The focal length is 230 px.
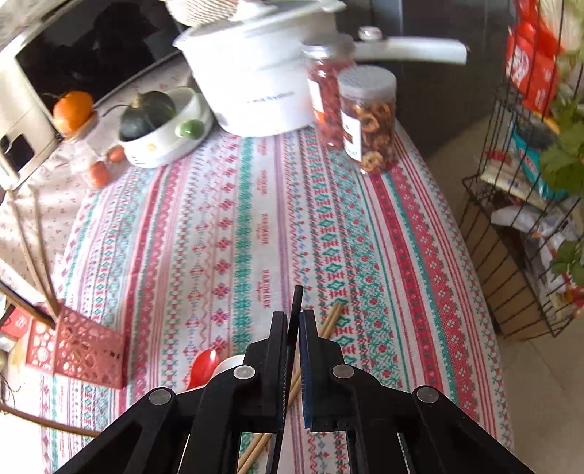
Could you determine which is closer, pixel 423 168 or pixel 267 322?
pixel 267 322

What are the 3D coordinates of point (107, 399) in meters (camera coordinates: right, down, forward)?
(-0.216, 0.180, 0.216)

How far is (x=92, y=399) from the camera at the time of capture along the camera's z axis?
21.7 centimetres

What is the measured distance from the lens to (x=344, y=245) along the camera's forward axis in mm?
266

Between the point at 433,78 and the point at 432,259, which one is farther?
the point at 433,78

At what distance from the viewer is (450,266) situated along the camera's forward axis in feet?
0.74

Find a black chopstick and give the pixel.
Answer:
(296, 302)

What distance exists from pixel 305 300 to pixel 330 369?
0.16 m

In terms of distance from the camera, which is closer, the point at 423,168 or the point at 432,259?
the point at 432,259

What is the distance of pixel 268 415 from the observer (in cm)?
6.3

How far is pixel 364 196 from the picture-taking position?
292 mm

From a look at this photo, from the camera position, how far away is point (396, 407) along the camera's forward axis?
6.4 centimetres

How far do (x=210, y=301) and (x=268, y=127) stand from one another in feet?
0.81

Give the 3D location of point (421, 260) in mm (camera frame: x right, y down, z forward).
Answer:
(124, 14, 237)

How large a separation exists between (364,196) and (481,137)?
0.76 m

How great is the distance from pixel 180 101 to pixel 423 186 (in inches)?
15.57

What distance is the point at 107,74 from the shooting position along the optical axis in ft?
1.23

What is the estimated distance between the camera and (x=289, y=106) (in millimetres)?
321
